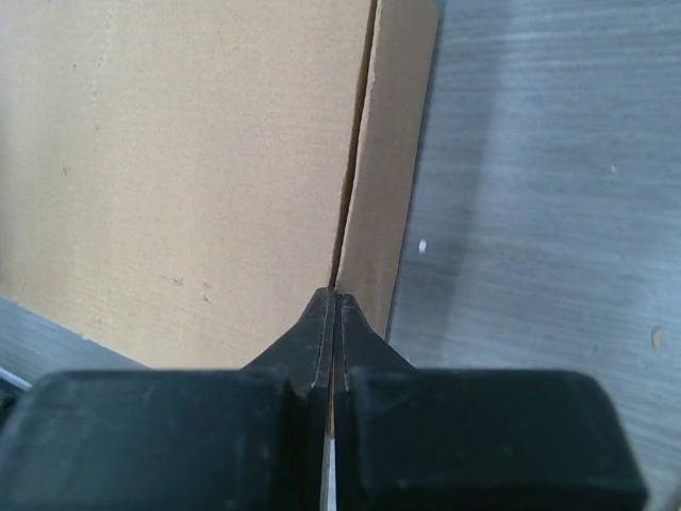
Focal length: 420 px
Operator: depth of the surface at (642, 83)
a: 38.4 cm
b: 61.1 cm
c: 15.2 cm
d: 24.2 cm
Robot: c
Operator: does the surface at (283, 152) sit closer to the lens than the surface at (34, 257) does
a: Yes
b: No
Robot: a
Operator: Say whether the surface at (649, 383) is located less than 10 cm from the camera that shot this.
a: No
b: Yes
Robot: a
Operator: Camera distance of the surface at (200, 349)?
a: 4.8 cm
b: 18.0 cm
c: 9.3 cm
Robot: b
